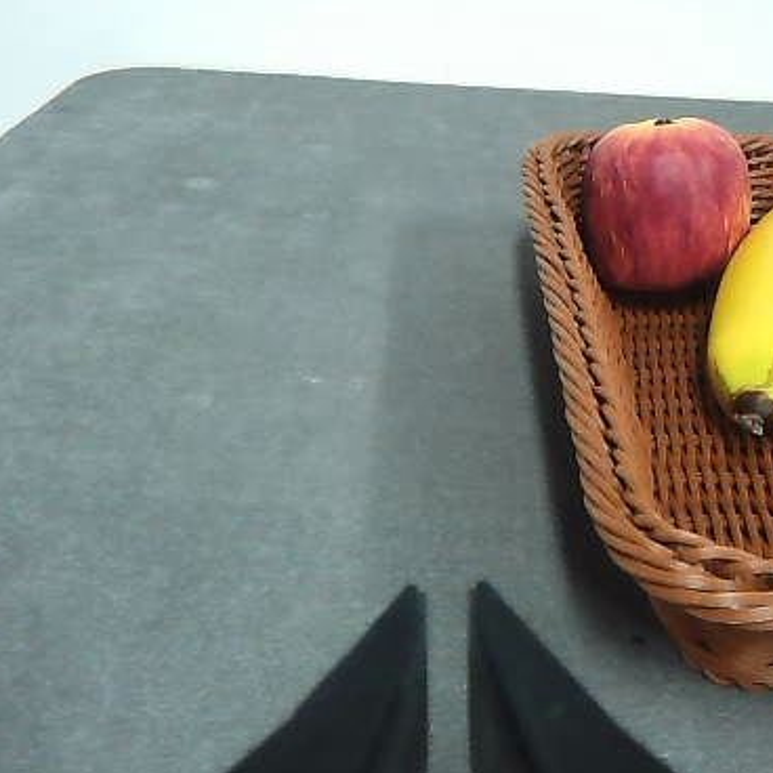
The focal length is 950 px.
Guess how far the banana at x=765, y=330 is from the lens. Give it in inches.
The estimated depth of the banana at x=765, y=330 from the camera is 12.8 inches.

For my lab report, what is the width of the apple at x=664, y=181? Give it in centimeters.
Edge to edge, the apple at x=664, y=181 spans 6.6 centimeters.

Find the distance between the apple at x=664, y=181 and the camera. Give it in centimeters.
In this image, the depth of the apple at x=664, y=181 is roughly 37.1 centimeters.

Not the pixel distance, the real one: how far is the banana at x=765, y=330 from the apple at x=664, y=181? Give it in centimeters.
The banana at x=765, y=330 and the apple at x=664, y=181 sit about 7.9 centimeters from each other.

